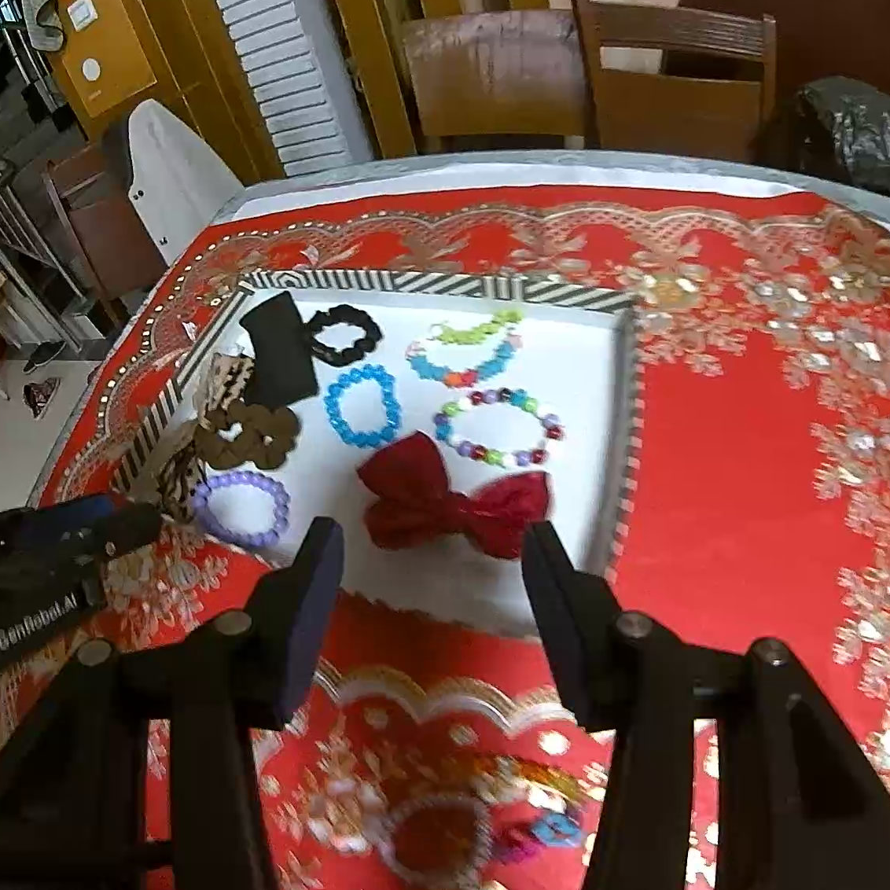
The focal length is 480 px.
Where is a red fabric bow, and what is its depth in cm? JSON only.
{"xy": [416, 506], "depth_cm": 25.5}
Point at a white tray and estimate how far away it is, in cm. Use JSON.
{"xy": [577, 361], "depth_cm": 31.7}
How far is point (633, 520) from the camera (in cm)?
24.8
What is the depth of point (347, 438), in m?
0.318
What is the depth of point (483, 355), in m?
0.336
